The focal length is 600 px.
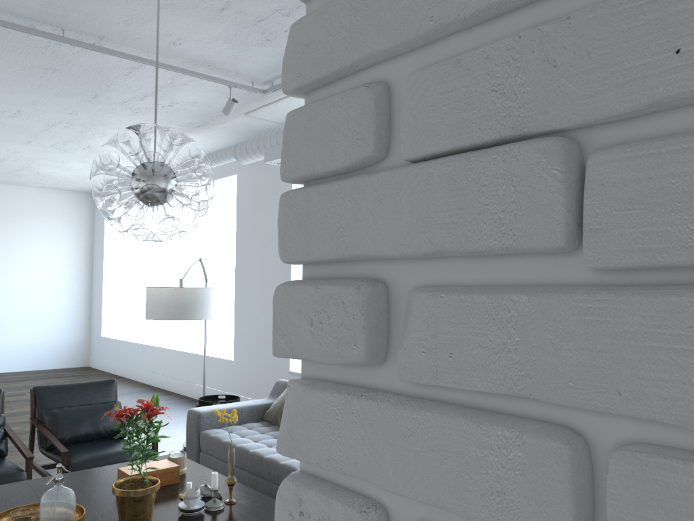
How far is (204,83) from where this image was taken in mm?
5186

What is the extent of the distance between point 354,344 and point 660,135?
0.75 ft

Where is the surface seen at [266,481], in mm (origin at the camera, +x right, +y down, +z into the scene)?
(-509, 1398, 3810)

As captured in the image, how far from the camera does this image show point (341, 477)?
1.51ft

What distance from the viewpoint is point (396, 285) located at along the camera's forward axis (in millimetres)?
423

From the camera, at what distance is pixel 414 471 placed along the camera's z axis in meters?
0.38

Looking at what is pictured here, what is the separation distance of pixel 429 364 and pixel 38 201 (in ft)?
38.5

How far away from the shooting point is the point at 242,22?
399 cm

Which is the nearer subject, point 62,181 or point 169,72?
point 169,72

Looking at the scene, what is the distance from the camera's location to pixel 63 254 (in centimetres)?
1092

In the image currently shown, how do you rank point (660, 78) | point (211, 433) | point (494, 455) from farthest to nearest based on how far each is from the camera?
point (211, 433) → point (494, 455) → point (660, 78)

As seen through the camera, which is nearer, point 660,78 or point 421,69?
point 660,78

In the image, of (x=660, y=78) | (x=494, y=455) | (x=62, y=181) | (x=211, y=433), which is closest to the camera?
(x=660, y=78)

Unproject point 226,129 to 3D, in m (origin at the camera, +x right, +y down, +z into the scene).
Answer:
(-1.34, -1.45, 6.68)

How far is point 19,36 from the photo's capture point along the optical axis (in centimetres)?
425

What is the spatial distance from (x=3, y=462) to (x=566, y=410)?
4.57m

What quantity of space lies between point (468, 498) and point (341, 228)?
0.20 meters

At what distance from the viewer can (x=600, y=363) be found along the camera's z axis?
298 millimetres

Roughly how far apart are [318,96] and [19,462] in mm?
5543

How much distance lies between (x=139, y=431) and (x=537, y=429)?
2722 mm

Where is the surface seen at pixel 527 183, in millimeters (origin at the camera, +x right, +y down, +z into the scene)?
(98, -42, 326)

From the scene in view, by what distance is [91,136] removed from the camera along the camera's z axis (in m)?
7.01
